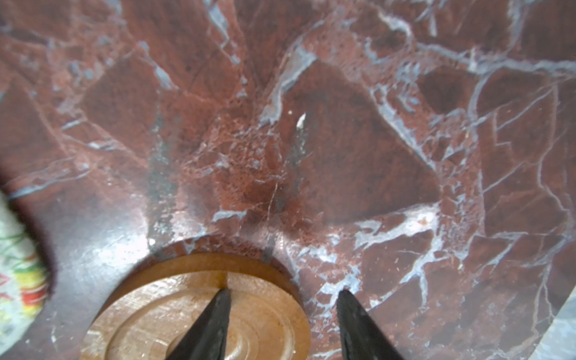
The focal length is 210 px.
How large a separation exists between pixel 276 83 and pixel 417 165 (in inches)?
3.06

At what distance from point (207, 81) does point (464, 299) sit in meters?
0.208

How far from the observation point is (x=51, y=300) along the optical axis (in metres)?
0.085

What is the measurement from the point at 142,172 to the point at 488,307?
0.244m

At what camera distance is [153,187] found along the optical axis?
0.079 m

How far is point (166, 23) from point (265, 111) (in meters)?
0.040

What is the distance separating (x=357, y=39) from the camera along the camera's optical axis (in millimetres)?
78

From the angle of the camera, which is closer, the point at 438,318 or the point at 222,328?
the point at 222,328

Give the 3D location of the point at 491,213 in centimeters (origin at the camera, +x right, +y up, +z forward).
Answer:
(12.1, -1.9, 12.8)

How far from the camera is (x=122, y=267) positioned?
88mm

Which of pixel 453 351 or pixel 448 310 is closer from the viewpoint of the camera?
pixel 448 310

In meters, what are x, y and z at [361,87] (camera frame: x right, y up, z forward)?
(0.029, 0.035, 0.085)

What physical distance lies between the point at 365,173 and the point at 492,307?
168 millimetres

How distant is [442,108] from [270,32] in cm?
8.2

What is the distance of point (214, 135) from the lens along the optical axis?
0.078 meters

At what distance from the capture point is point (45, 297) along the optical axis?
81 millimetres

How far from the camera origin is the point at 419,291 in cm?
14.0

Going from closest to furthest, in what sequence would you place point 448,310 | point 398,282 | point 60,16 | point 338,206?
point 60,16, point 338,206, point 398,282, point 448,310

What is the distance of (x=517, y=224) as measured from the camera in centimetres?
13.7

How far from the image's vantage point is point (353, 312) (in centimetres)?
7.7

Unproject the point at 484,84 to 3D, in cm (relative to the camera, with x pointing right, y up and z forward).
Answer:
(8.9, 4.0, 9.7)

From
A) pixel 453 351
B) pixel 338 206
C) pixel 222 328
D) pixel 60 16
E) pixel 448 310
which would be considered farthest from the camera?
pixel 453 351
